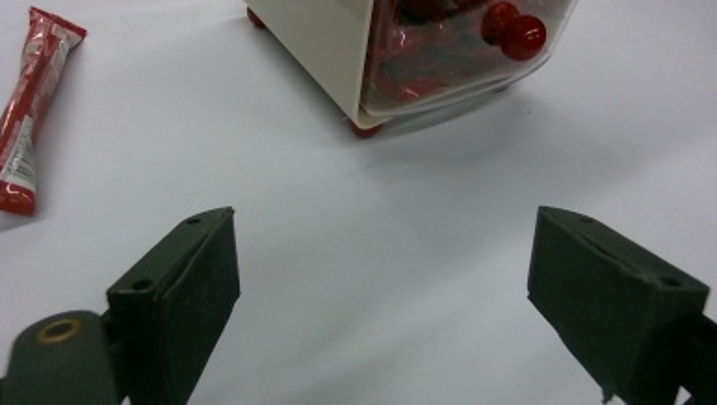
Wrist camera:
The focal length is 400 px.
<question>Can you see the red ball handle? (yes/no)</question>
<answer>Yes.</answer>
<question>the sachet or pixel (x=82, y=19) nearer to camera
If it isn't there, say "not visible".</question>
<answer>The sachet.</answer>
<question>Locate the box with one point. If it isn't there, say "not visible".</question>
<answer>(x=331, y=41)</answer>
